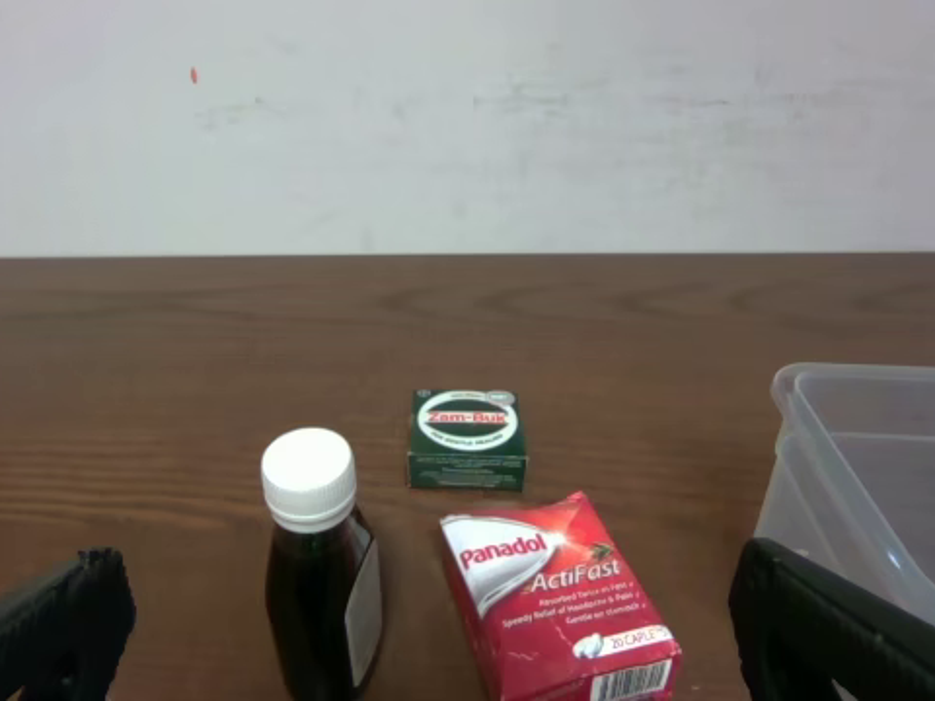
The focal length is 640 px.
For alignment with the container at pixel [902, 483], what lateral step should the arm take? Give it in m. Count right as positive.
0.22
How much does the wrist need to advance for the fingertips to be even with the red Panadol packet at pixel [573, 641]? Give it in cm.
9
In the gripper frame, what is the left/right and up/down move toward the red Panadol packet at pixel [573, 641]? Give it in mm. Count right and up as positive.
[58, -122]
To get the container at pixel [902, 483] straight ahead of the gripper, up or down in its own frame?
down
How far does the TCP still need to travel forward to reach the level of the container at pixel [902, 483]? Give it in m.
0.15
